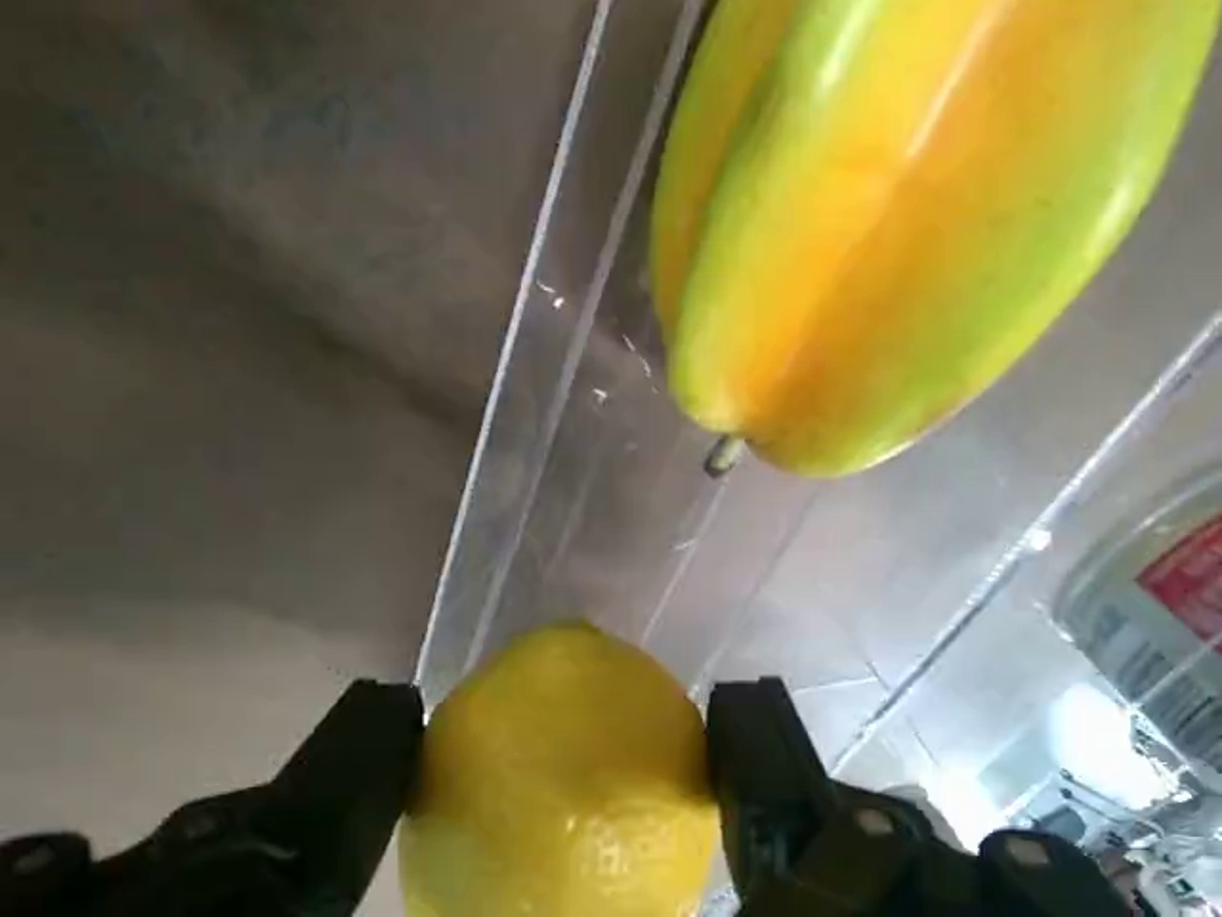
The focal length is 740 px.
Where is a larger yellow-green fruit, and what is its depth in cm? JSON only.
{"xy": [917, 213], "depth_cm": 9.9}
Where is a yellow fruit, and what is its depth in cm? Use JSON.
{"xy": [564, 774], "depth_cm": 11.9}
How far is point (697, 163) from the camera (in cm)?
11.0
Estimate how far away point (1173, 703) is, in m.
0.128
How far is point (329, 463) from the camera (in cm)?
15.5
